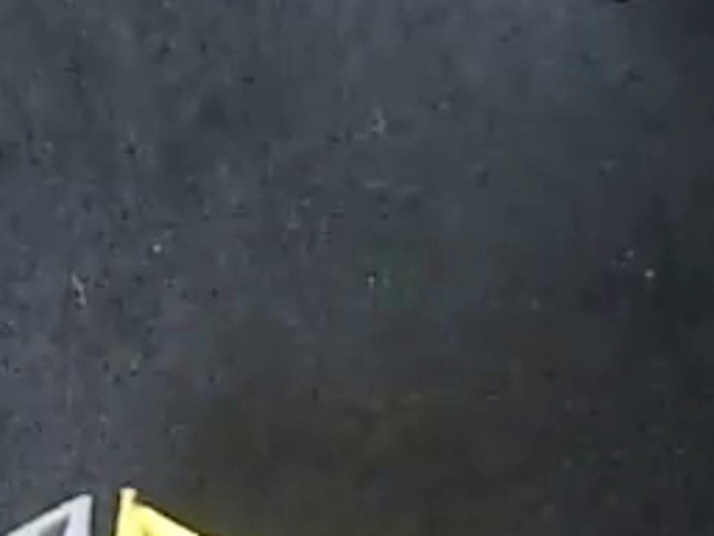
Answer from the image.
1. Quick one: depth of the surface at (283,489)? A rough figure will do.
138 millimetres
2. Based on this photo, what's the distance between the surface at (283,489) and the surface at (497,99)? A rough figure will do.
50 millimetres
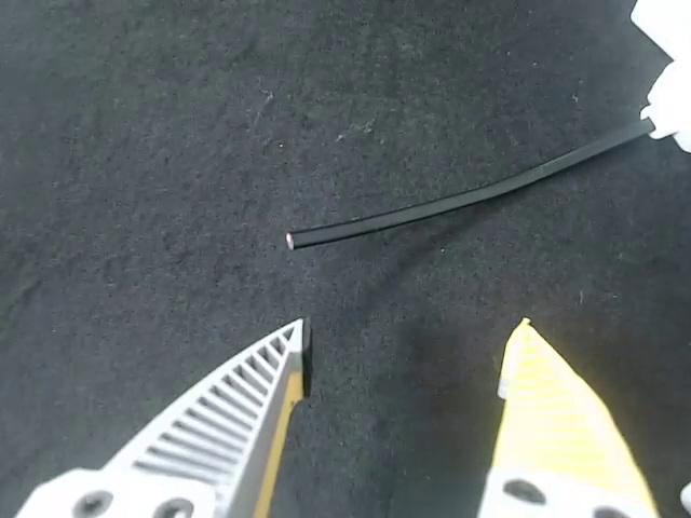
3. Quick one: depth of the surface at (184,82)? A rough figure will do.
208 millimetres
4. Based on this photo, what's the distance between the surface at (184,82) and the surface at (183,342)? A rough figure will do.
109 millimetres
